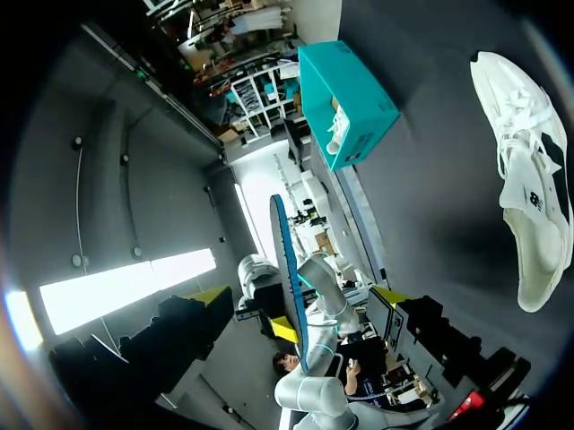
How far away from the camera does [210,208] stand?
14.919 ft

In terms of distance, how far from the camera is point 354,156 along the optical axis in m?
0.595

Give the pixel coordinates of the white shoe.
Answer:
(529,179)

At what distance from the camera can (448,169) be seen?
0.890 feet

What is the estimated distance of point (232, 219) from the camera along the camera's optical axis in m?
4.846

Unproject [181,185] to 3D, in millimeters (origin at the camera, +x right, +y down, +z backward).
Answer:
(-2617, -755, -3475)

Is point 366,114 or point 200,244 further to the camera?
point 200,244

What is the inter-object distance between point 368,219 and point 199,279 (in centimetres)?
335.9

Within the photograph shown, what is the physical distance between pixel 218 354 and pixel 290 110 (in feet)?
17.590

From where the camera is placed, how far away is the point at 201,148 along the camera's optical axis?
3.909m

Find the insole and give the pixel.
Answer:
(289, 260)

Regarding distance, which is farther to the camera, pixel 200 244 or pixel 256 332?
pixel 256 332

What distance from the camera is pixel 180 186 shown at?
11.223 feet

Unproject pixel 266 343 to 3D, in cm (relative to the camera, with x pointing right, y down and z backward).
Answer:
(-94.1, 335.6, -428.0)

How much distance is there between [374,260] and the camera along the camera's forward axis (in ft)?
4.076

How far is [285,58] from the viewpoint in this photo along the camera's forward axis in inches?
92.06

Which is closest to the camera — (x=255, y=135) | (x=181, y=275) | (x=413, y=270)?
(x=413, y=270)

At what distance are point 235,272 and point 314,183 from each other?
364.1cm

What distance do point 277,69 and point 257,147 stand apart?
7.869ft
